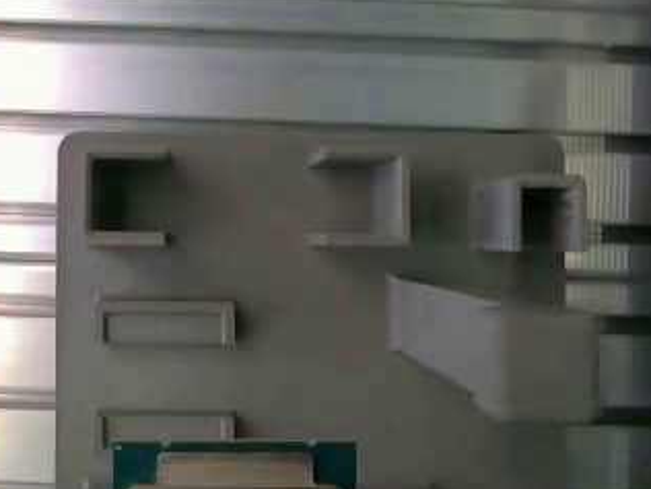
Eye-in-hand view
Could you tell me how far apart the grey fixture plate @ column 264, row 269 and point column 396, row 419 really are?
3.4 in

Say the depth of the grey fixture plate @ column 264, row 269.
13.7 in

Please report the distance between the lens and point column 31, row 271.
13.4 in

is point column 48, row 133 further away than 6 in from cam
yes

